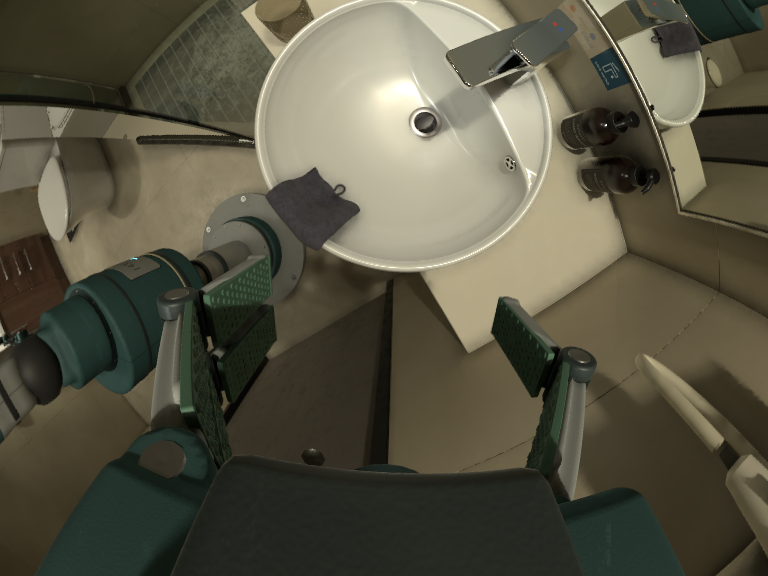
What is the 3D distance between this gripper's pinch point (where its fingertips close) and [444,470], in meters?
0.310

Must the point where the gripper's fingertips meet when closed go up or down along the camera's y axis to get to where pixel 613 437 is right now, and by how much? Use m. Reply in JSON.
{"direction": "down", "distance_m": 0.156}

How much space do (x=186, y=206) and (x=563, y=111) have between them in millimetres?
1616

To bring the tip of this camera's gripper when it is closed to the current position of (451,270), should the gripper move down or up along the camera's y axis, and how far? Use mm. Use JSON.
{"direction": "up", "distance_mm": 46}

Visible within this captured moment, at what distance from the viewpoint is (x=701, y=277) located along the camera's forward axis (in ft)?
0.904

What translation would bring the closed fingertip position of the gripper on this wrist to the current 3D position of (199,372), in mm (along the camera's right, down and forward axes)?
(-58, 11, -97)

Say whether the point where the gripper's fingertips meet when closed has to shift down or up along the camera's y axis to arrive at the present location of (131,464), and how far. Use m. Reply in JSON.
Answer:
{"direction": "down", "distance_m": 0.017}

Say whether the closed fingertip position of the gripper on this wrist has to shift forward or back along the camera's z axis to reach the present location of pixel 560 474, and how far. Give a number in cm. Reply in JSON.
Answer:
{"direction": "back", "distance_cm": 11.2}

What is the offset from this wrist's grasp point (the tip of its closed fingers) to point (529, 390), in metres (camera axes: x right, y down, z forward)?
(0.071, 0.035, -0.049)

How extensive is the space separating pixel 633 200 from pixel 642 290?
0.533 ft

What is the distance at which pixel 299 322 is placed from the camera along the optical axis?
4.769 ft

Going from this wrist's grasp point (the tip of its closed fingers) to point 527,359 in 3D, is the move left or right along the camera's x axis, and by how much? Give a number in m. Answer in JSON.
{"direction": "right", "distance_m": 0.072}

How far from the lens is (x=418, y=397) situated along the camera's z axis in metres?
0.537

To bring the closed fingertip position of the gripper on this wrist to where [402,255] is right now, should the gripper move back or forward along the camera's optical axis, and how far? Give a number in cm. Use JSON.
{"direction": "forward", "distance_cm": 28.8}

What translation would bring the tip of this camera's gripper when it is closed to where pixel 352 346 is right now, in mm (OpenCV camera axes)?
(-112, 192, 856)

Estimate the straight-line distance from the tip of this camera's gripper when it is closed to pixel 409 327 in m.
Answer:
0.665

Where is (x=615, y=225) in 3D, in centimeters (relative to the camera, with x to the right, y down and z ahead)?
(47.3, -12.8, 46.6)

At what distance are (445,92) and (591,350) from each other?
19.40 inches

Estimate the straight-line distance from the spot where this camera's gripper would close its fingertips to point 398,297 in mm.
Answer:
931

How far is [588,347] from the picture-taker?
0.376m
